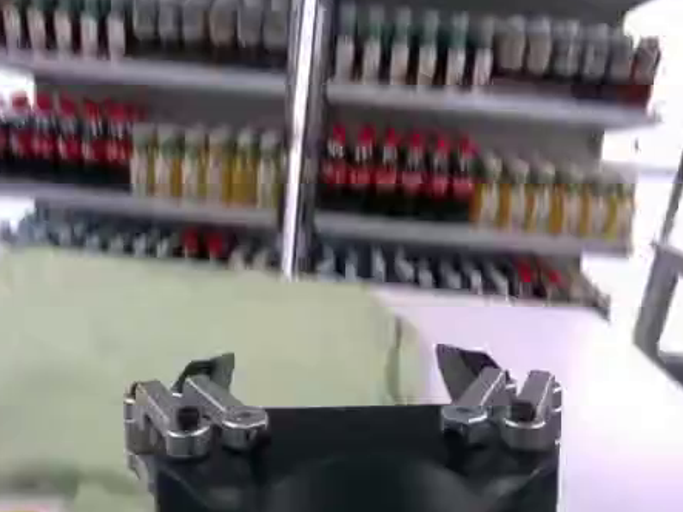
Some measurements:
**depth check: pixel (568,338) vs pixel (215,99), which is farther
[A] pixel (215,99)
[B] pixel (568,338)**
A

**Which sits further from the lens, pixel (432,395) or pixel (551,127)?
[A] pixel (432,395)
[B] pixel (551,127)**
B

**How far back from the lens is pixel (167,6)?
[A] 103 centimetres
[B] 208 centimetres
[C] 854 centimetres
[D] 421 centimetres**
A

